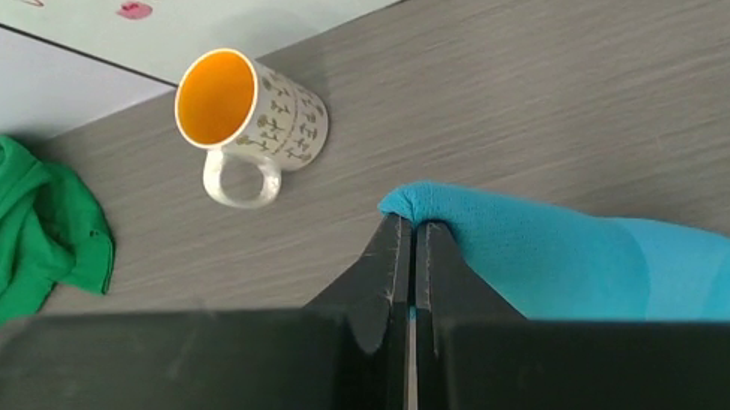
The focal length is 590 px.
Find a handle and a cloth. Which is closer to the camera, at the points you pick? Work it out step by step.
Handle: pixel (217, 157), depth ≈ 48.9 cm
Cloth: pixel (27, 232), depth ≈ 64.5 cm
Depths: 48.9 < 64.5
Answer: handle
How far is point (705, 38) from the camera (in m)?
0.47
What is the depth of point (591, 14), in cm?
50.9
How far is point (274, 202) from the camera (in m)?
0.59
